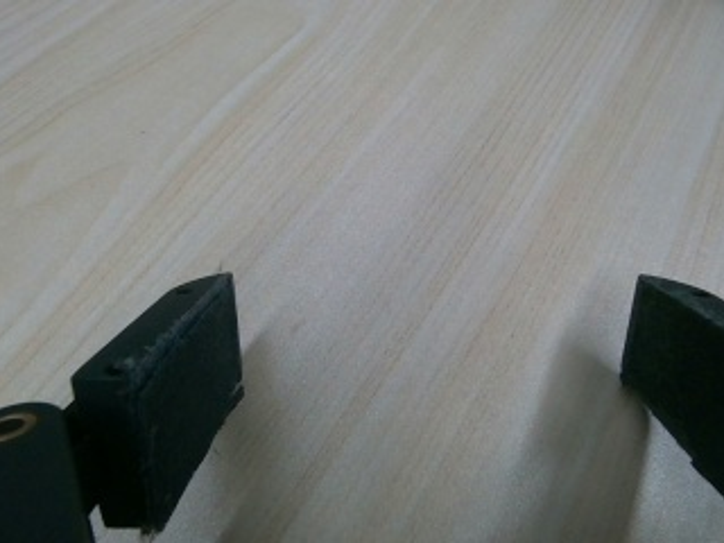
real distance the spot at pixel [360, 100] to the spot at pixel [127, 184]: 6.6 centimeters
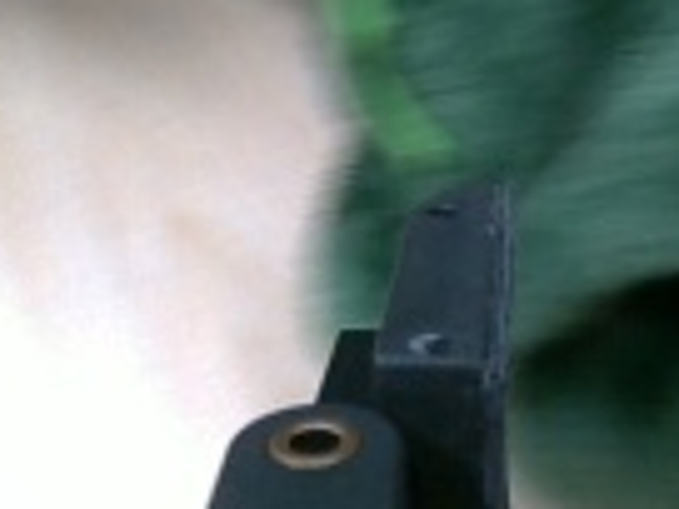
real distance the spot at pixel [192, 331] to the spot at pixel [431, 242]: 13.2 centimeters
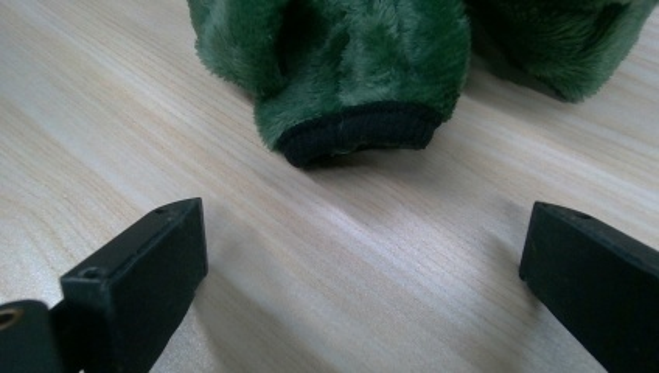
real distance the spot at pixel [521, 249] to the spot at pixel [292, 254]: 6.9 centimeters
